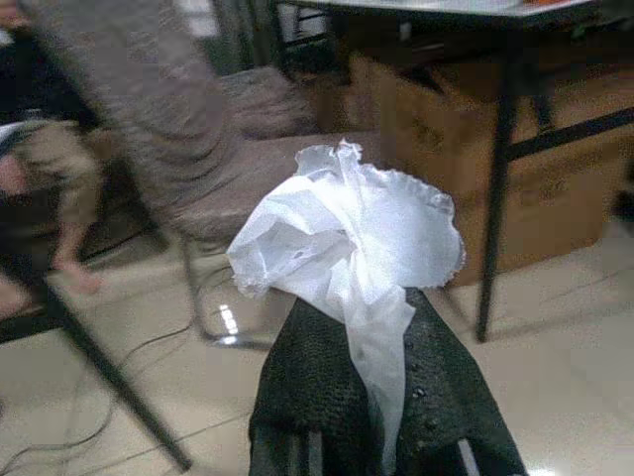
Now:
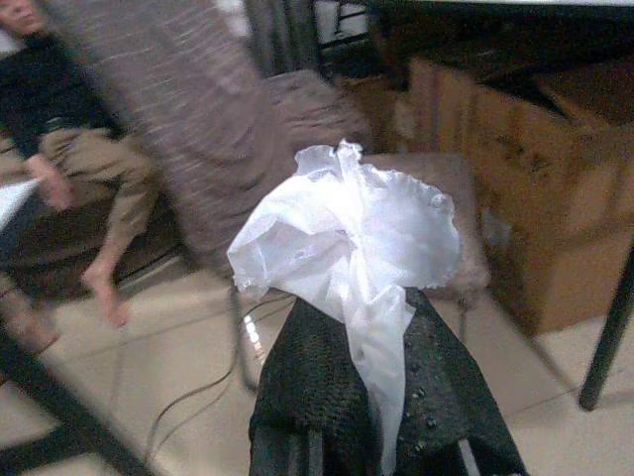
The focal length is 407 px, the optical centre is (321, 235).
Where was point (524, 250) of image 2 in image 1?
hidden
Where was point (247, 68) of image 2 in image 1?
[197, 61]
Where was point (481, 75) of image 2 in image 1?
[397, 67]
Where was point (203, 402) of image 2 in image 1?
[165, 347]
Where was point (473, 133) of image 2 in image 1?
[396, 117]
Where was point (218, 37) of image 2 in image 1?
[172, 33]
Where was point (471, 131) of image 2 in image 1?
[394, 115]
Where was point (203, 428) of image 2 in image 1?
[164, 368]
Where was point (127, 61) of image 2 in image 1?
[89, 51]
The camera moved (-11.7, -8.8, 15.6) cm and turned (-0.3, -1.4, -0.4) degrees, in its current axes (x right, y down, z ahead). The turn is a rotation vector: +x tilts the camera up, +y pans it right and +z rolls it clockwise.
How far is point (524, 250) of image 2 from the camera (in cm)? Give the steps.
Same point in image 1: hidden, so can't triangulate
Depth ≈ 85.8 cm
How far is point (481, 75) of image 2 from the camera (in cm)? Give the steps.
Same point in image 1: (397, 67)
Lens distortion: small
Without the rotation = (397, 67) rotated by (0.3, 1.4, 0.4) degrees = (409, 64)
Disparity in x = 409 - 481 = -72 px
Pixels from centre = 409 - 321 = 88 px
Depth = (focal length × move right - pixels from centre × move ahead) / disparity = (407 × (-11.7) - 88 × 15.6) / (-72) = (-4761.9 - 1372.8) / (-72) = -6134.7 / (-72) = 85.2 cm
